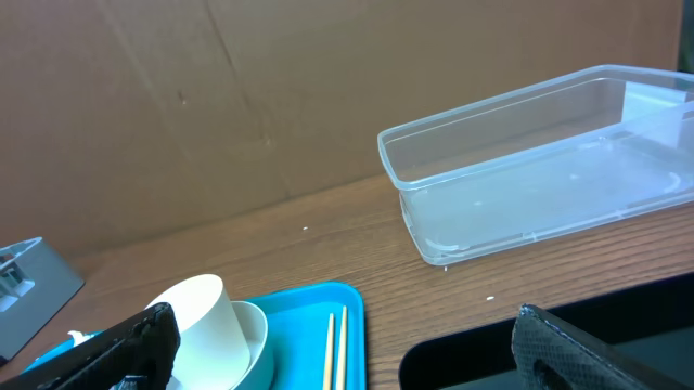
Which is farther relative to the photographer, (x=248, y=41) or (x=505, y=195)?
(x=248, y=41)

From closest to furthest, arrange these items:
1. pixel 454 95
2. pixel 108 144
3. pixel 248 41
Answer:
1. pixel 248 41
2. pixel 454 95
3. pixel 108 144

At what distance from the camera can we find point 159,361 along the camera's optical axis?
86mm

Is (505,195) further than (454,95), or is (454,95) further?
(454,95)

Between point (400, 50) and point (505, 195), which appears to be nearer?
point (505, 195)

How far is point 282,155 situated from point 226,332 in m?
0.382

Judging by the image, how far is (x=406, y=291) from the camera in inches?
14.19

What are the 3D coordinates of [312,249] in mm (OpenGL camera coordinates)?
(-43, -78, -487)

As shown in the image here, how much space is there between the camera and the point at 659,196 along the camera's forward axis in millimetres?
351

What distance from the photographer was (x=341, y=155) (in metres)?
0.623

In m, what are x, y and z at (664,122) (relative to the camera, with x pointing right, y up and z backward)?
(0.280, 0.062, -0.305)

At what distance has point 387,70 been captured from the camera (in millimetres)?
559

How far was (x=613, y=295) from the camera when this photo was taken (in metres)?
0.236

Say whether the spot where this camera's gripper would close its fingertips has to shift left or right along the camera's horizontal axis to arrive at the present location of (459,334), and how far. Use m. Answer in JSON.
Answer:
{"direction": "right", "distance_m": 0.081}

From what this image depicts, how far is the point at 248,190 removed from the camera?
65.6 cm

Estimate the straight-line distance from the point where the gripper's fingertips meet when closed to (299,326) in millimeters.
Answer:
286

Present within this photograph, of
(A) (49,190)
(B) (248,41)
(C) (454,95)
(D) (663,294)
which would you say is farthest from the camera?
(A) (49,190)

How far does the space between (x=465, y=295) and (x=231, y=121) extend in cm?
46.0

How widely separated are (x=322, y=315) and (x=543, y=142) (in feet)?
1.266

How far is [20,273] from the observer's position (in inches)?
20.57

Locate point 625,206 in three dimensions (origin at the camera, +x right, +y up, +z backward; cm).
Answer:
(28.6, -1.3, -35.4)

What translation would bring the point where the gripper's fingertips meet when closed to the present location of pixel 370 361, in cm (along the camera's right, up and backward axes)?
(2.3, -10.9, -20.6)

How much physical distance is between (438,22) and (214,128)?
40.1cm

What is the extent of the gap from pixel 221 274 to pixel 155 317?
0.446 meters

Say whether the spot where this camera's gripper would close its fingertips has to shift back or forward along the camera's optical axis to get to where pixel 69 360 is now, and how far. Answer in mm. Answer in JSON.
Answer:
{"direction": "back", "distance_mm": 32}

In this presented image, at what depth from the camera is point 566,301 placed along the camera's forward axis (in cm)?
29.3

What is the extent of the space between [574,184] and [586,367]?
0.321 meters
